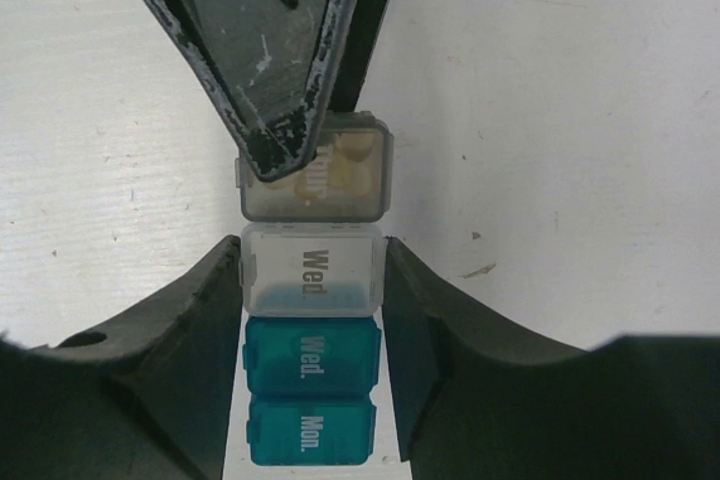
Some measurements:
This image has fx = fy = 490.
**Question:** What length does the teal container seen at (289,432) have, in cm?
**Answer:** 3.9 centimetres

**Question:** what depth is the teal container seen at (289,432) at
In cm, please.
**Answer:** 15.0 centimetres

